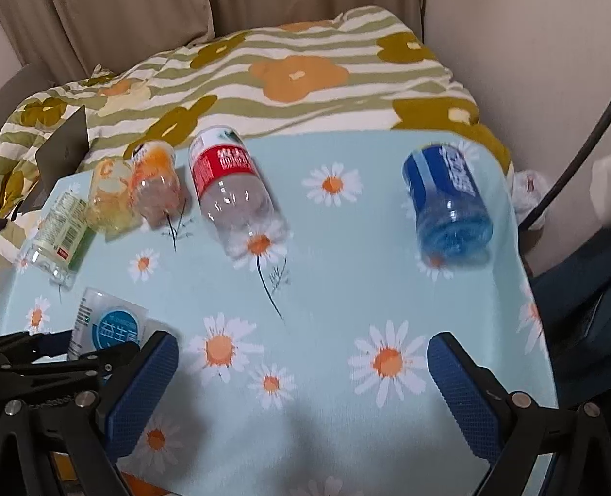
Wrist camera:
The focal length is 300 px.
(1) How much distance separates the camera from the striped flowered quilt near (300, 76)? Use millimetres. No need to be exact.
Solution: 769 mm
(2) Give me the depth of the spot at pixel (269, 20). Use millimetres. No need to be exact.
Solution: 1126 mm
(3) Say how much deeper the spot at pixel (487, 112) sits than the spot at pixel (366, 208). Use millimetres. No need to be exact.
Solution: 478 mm
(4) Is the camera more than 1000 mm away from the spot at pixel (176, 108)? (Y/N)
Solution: N
